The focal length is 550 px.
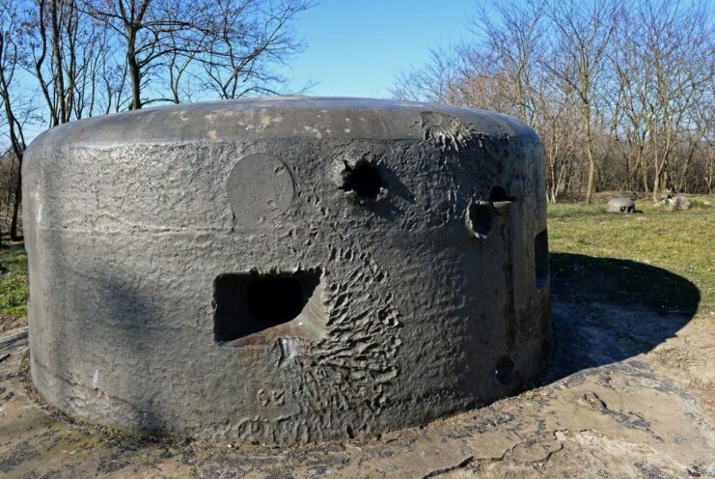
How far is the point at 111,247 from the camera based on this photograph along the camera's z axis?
302 centimetres

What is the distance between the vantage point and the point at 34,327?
3.67 metres

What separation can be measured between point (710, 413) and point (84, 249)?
3.87 m

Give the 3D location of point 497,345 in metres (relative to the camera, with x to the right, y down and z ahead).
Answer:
(0.87, 0.66, 3.42)

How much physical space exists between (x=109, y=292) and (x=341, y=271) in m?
1.30

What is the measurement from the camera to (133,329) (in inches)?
119

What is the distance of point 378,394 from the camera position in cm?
303

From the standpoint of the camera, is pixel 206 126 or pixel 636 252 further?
pixel 636 252

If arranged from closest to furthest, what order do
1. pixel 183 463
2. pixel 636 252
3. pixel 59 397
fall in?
pixel 183 463 → pixel 59 397 → pixel 636 252

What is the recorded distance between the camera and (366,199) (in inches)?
114

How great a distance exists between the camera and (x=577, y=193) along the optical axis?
2698 centimetres

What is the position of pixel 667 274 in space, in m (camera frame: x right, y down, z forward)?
(3.94, 0.45, 7.03)

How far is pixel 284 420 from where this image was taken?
295cm

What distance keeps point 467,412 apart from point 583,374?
1128 mm

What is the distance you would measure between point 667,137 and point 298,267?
22342 mm

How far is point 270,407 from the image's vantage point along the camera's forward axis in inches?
116

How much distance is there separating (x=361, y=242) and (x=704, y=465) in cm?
210

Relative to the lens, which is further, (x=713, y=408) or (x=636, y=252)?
(x=636, y=252)

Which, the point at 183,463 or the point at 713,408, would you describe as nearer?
the point at 183,463

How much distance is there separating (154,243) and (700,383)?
3696 millimetres

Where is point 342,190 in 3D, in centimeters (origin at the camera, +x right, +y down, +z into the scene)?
(-8, -25, 286)

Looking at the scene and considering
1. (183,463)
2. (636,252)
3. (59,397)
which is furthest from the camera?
(636,252)

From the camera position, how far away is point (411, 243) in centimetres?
300
